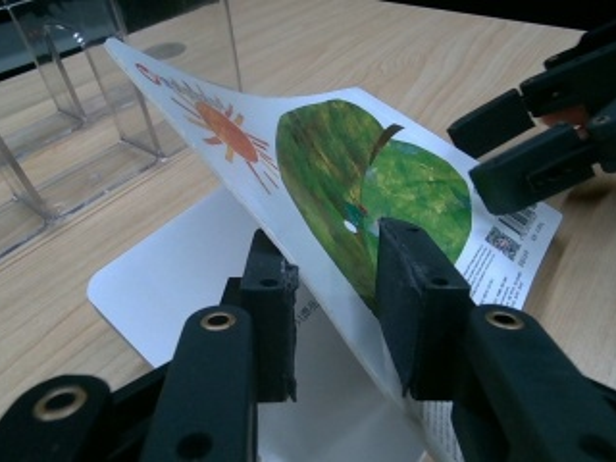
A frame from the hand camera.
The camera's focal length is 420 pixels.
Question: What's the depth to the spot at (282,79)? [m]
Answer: 0.373 meters

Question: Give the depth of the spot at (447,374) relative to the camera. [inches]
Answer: 3.1 inches

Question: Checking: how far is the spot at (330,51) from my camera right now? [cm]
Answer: 41.6 centimeters

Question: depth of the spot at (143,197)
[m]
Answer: 0.260 meters

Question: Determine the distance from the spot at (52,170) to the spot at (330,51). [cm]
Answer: 27.7 centimeters

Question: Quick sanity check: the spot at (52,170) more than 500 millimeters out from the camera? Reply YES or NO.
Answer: NO

